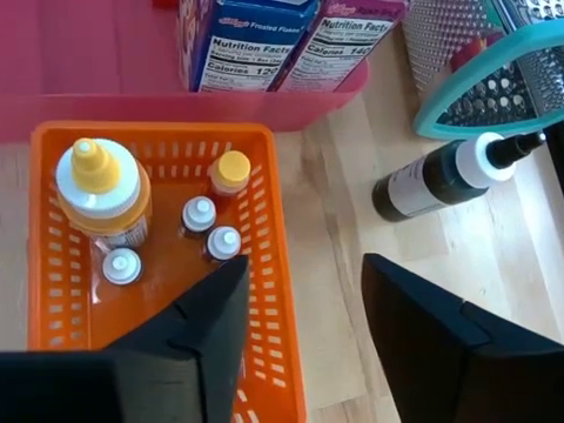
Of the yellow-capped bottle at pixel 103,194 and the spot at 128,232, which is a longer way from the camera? spot at 128,232
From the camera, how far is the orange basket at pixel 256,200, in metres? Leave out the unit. 0.210
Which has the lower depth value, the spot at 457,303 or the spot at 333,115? spot at 457,303
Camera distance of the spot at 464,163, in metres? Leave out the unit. 0.201
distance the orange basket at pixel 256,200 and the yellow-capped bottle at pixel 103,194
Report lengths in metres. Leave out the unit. 0.093
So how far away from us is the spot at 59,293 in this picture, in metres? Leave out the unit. 0.172
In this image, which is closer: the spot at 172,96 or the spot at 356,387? spot at 172,96
